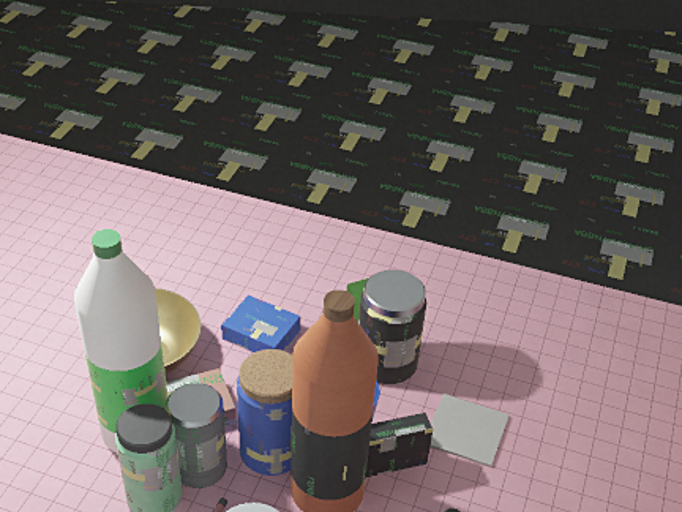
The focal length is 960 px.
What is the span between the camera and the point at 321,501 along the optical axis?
3.546ft

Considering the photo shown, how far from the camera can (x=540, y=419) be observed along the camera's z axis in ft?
4.054

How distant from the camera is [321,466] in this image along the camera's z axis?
1039 mm

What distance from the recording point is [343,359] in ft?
3.105

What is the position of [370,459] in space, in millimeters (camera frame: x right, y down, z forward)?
(35, 241, 1129)

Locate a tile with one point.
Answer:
[468,430]

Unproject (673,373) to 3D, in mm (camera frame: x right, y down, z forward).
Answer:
(446, 159, 1308)

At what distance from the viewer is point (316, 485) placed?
1.064m

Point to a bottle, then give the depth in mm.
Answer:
(119, 334), 1021 mm

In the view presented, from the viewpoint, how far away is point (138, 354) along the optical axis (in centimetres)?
105.2

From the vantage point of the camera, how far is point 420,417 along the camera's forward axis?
44.81 inches

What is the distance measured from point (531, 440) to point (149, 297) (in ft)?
1.693

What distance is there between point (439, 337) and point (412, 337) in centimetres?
13.2

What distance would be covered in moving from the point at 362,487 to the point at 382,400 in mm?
167

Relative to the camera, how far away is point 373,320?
1.197m

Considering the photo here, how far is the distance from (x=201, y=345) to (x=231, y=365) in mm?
57
